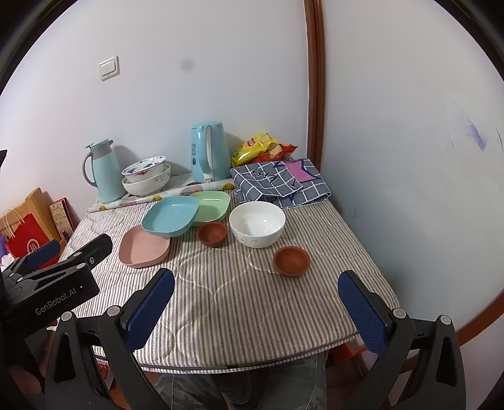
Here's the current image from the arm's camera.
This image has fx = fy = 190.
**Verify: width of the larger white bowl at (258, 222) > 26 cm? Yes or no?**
no

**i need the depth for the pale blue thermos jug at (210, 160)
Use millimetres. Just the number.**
596

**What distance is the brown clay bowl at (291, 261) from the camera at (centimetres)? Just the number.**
38.3

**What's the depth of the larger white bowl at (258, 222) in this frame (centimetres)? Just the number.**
46.3

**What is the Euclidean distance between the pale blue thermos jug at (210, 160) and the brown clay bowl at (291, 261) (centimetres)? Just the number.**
40.8

